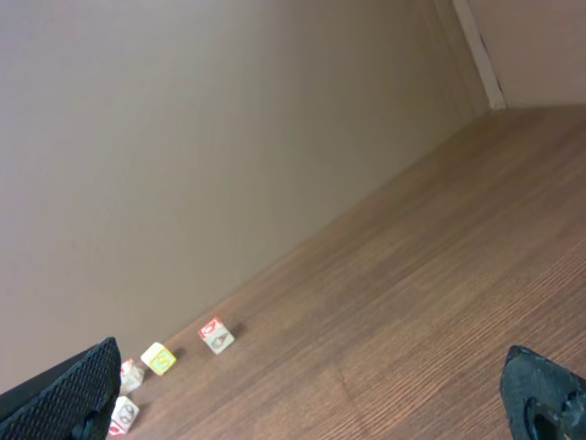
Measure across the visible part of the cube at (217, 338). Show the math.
Actual size ≈ 3.7 cm
Edge pixels: (207, 324), (225, 347)
Size in pixels = sqrt((225 - 207)^2 + (347 - 324)^2) = 29 px
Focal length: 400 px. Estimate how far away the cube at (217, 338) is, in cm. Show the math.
Distance from the camera = focal length * actual size / size in pixels = 400 * 3.7 / 29 = 51.0 cm
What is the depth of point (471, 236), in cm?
42.8
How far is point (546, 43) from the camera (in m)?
0.543
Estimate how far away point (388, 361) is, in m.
0.344
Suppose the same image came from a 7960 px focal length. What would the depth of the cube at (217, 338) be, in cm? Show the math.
Distance from the camera = focal length * actual size / size in pixels = 7960 * 3.7 / 29 = 1015.6 cm
